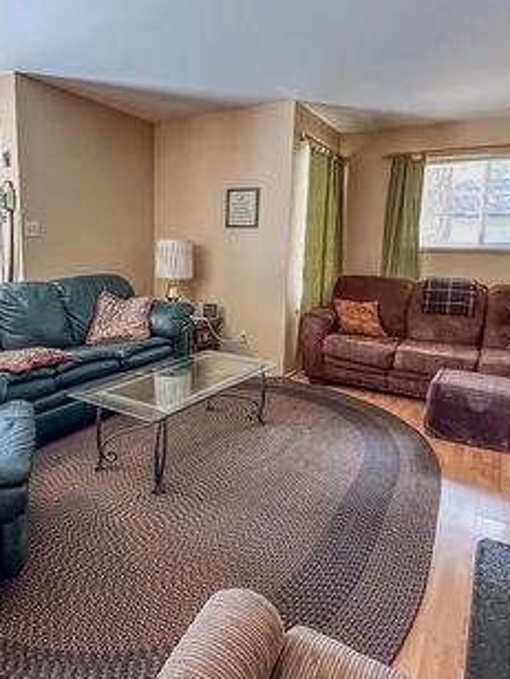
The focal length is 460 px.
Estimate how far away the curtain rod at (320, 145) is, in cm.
400.0
